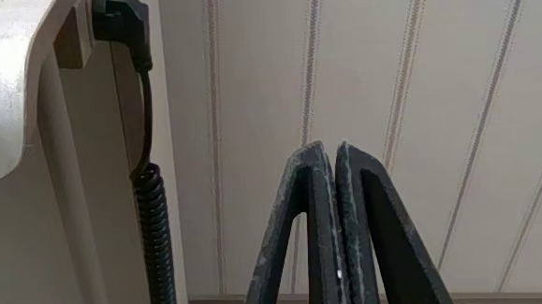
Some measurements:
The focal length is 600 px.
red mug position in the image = Red mug not found.
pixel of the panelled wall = (x=520, y=67)
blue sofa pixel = No blue sofa in this image.
